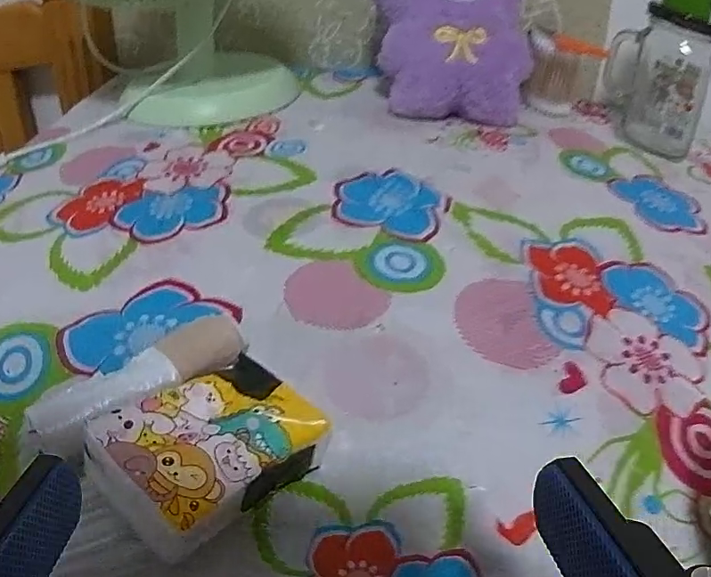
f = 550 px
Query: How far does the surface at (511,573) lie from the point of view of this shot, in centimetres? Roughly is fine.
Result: 17 centimetres
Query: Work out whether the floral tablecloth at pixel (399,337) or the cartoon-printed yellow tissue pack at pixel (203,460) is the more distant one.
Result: the floral tablecloth
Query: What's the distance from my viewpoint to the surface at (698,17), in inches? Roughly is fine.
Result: 15 inches
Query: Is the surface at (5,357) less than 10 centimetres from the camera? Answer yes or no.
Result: no
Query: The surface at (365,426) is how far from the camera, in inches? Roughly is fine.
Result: 8 inches
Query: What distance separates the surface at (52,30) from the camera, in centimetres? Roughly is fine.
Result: 51 centimetres
